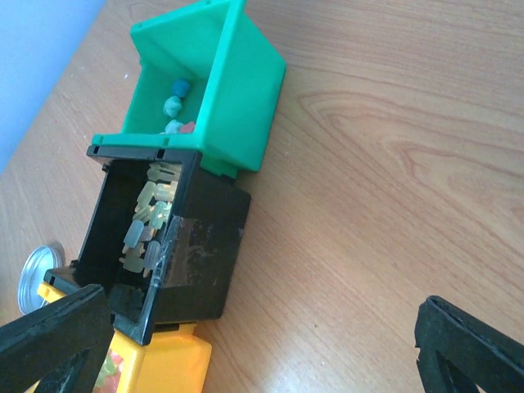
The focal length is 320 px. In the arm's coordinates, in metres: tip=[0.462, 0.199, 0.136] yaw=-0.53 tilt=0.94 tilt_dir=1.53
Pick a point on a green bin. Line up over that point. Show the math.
Green bin: at (206, 42)
Spot straight below the gripper: (376, 311)
Gap right in the picture ≈ -0.109 m
Gap up in the picture ≈ 0.220 m
Picture right, in the arm's axes = (cos(yaw), sin(yaw)) = (cos(-0.53), sin(-0.53)) = (0.863, -0.506)
Picture up, in the arm's axes = (-sin(yaw), cos(yaw)) = (0.506, 0.863)
Move = gap right * picture right + gap up * picture up = -0.109 * (0.863, -0.506) + 0.220 * (0.506, 0.863) = (0.017, 0.245) m
Goal = tip + move = (0.462, 0.199) + (0.017, 0.245) = (0.479, 0.444) m
Length of the move = sqrt(0.017^2 + 0.245^2) = 0.246 m
Lined up before the move (within 0.02 m)? 0.246 >= 0.02, so no
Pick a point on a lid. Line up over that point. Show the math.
Lid: at (44, 258)
Spot straight below the gripper: (376, 311)
Gap right in the picture ≈ -0.418 m
Gap up in the picture ≈ 0.059 m
Picture right, in the arm's axes = (cos(yaw), sin(yaw)) = (cos(-0.53), sin(-0.53)) = (0.863, -0.506)
Picture up, in the arm's axes = (-sin(yaw), cos(yaw)) = (0.506, 0.863)
Move = gap right * picture right + gap up * picture up = -0.418 * (0.863, -0.506) + 0.059 * (0.506, 0.863) = (-0.331, 0.262) m
Goal = tip + move = (0.462, 0.199) + (-0.331, 0.262) = (0.131, 0.461) m
Length of the move = sqrt((-0.331)^2 + 0.262^2) = 0.422 m
Lined up before the move (within 0.02 m)? 0.422 >= 0.02, so no
